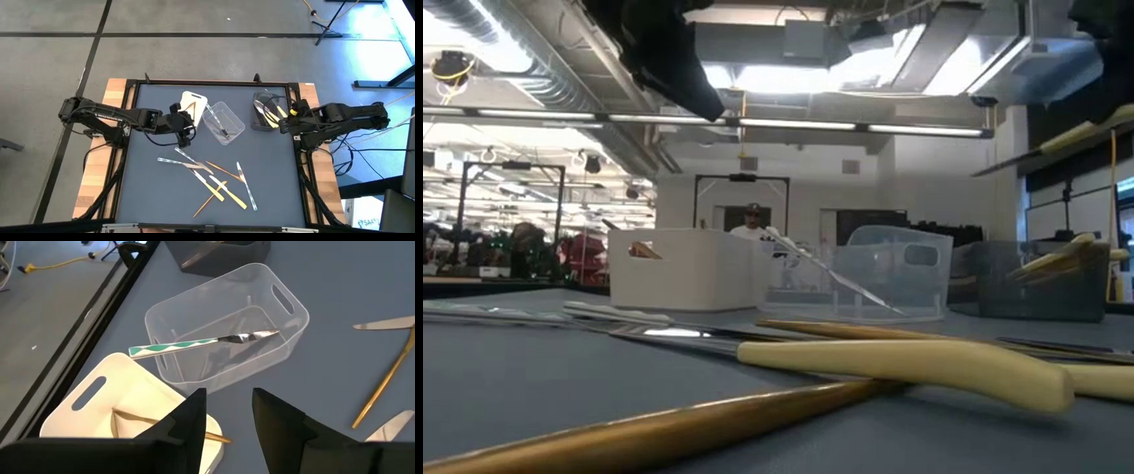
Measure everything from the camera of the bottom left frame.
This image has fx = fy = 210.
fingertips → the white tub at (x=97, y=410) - 26.9 cm.
